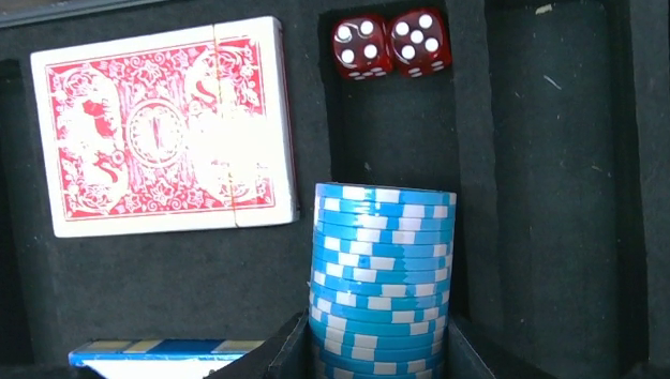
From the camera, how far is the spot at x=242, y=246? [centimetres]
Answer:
Approx. 16.2 centimeters
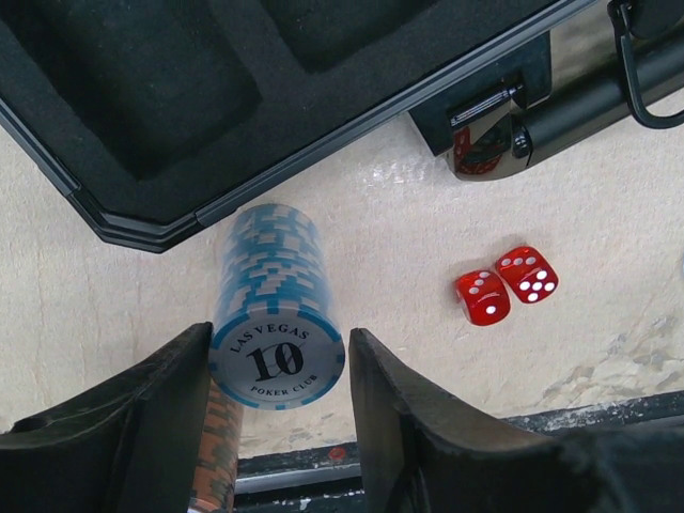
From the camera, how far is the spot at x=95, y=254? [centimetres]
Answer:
Approx. 18.0 centimeters
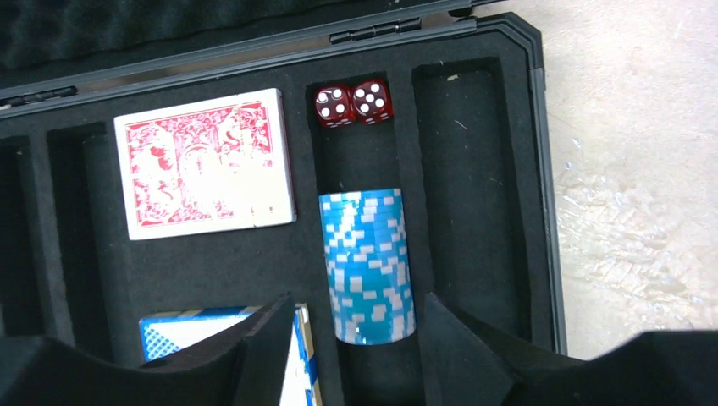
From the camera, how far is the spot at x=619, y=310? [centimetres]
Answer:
Approx. 21.0 centimeters
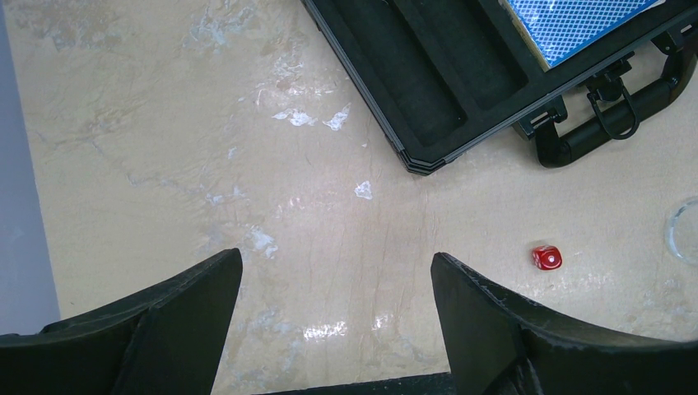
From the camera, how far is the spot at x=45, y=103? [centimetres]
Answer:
Approx. 36.4 centimeters
